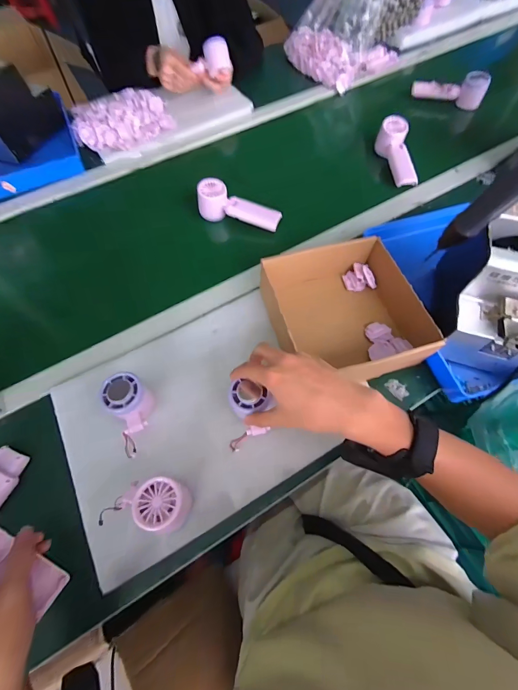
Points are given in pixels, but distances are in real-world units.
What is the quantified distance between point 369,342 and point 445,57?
4.009 ft

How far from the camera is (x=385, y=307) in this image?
506mm

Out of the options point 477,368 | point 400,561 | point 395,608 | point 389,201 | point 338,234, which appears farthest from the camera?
point 389,201

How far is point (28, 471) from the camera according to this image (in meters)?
0.41

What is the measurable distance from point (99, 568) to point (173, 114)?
0.92 meters

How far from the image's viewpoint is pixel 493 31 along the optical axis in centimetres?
99.8

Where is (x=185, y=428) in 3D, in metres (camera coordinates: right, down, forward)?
(-0.102, 0.116, 0.425)

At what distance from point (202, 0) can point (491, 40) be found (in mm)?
1016

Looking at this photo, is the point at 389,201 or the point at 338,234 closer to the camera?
the point at 338,234

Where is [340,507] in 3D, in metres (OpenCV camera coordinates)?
(0.124, 0.247, 0.468)

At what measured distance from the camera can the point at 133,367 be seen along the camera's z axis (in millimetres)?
470

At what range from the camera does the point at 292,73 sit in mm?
986

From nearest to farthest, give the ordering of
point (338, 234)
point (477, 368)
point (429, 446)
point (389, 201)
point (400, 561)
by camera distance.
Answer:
1. point (429, 446)
2. point (400, 561)
3. point (477, 368)
4. point (338, 234)
5. point (389, 201)

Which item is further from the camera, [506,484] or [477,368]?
[477,368]

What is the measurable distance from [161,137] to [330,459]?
2.631 feet

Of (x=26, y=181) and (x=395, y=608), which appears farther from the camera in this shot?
(x=26, y=181)

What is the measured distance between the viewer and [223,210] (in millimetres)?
594

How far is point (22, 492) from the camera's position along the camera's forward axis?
0.40 m

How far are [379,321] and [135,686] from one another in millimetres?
588

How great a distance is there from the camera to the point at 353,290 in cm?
52.0

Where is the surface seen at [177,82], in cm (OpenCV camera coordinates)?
(-19.8, -63.5, 74.2)

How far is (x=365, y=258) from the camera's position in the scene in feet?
1.66

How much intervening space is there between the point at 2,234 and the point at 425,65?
4.559 ft
